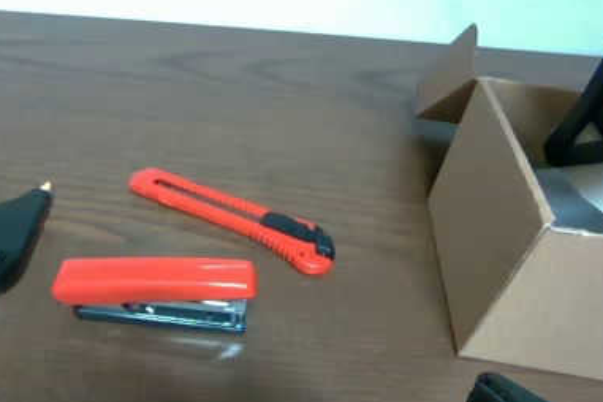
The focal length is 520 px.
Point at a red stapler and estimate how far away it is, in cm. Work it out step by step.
Position in the image: (178, 293)
Edges: (54, 282), (250, 297)
Size in the image = √((250 − 54)² + (297 − 282)²) = 197 px
Actual size ≈ 10.0 cm
Distance from the camera = focal length × actual size ÷ size in the image = 520 × 10.0 ÷ 197 = 26.4 cm
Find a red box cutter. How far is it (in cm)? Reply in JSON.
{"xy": [290, 235], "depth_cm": 32.0}
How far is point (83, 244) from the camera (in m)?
0.319
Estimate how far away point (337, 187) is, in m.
0.380
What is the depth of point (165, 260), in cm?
26.5
